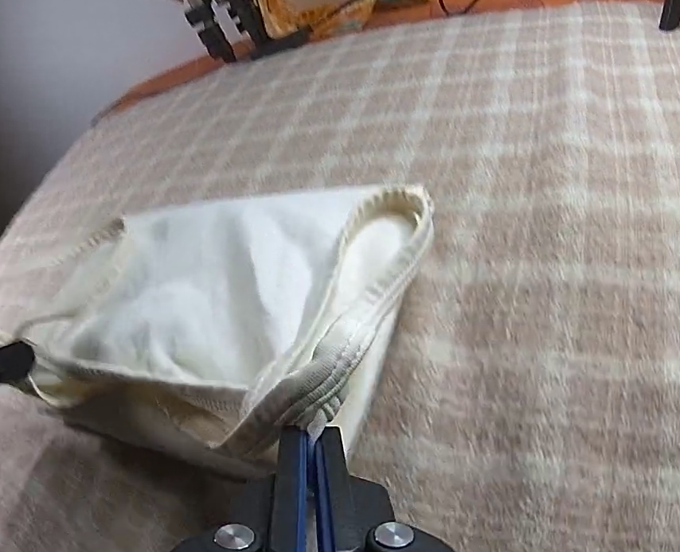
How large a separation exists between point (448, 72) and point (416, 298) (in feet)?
0.597

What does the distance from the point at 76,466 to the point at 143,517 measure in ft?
0.199

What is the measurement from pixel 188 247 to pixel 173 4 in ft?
1.472

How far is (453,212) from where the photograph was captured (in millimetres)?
217

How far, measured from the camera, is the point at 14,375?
0.668 feet

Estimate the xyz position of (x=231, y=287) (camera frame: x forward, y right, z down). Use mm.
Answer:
(200, -45, 5)

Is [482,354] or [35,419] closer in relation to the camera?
[482,354]

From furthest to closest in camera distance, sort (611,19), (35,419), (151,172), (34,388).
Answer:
(151,172) → (611,19) → (35,419) → (34,388)

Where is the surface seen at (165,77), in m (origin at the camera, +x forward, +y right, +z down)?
(0.589, -0.227, -0.270)

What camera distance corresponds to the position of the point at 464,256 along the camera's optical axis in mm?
199

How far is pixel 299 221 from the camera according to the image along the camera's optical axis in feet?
0.712

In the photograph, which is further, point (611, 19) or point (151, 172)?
point (151, 172)

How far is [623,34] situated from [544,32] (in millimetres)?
58

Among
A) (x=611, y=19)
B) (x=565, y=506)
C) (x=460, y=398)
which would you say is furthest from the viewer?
(x=611, y=19)

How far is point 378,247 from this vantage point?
0.182 metres

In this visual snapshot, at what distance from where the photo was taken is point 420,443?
0.499 feet

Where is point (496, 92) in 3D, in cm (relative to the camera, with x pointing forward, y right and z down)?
(26.4, 9.3, -10.8)

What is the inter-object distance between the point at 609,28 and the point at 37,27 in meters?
0.769

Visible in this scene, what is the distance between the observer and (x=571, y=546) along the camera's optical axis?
114 mm

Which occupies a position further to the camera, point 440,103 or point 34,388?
point 440,103

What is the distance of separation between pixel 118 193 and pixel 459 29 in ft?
1.019

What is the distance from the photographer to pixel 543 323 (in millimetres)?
165

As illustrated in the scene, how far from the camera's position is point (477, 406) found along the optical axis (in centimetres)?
15.5
